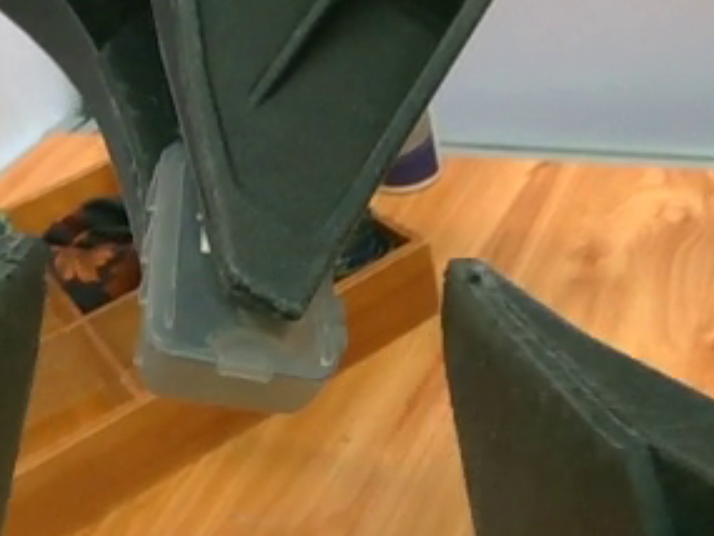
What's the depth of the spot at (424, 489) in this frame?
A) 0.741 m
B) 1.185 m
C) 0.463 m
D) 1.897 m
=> C
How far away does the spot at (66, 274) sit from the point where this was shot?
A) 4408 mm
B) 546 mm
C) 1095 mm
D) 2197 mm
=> B
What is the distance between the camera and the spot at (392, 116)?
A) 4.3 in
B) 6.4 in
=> B
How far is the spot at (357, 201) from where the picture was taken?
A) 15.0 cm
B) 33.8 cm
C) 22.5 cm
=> A
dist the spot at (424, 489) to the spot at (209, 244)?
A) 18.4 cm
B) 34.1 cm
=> B
